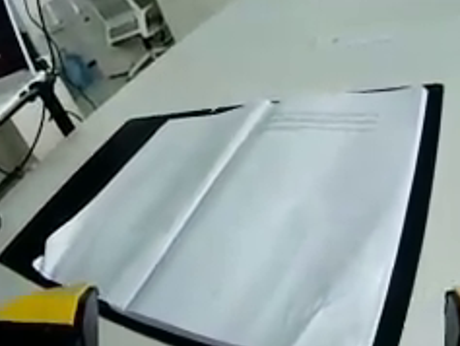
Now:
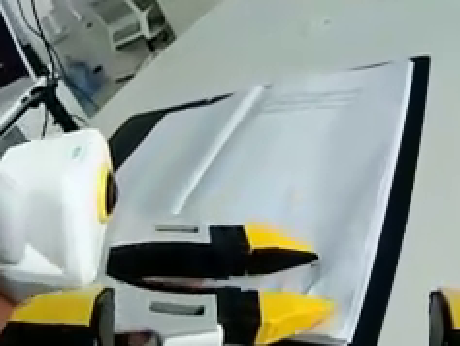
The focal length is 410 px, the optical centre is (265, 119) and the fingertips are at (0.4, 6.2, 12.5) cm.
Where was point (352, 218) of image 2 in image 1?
[364, 245]
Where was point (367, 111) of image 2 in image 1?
[380, 137]
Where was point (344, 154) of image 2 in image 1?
[356, 178]
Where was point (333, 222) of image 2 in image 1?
[344, 248]
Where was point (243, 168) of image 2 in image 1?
[251, 184]
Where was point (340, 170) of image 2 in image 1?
[352, 194]
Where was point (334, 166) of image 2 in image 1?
[346, 190]
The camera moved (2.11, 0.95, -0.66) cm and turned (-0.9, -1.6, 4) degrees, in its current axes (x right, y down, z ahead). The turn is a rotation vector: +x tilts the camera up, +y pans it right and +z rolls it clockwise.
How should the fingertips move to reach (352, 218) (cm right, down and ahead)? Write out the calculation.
Match in image 1: (364, 245)
Lens distortion: too large to triangulate
Depth ≈ 26.1 cm
Right of the camera ≈ 5.7 cm
Down from the camera ≈ 6.6 cm
Offset = (right, down, depth) − fingertips = (5.7, 6.6, 26.1) − (0.4, 6.2, 12.5) = (5.3, 0.4, 13.6) cm
Between the fingers? no
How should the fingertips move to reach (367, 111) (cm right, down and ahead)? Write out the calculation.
Match in image 1: (380, 137)
Lens distortion: small
With the camera's turn undone = (380, 137) rotated by (0.9, 1.6, -4) degrees = (393, 122)
Disparity in x = 393 − 367 = 26 px
Pixels from centre = 393 − 265 = 128 px
Depth = (focal length × move right − pixels from centre × move ahead) ÷ disparity = (410 × 2.11 − 128 × (-0.66)) ÷ 26 = (865.1 − (-84.48)) ÷ 26 = 949.58 ÷ 26 = 36.5 cm
Right of the camera ≈ 9.3 cm
Down from the camera ≈ -0.7 cm
Offset = (right, down, depth) − fingertips = (9.3, -0.7, 36.5) − (0.4, 6.2, 12.5) = (8.9, -6.9, 24.0) cm
Between the fingers? no
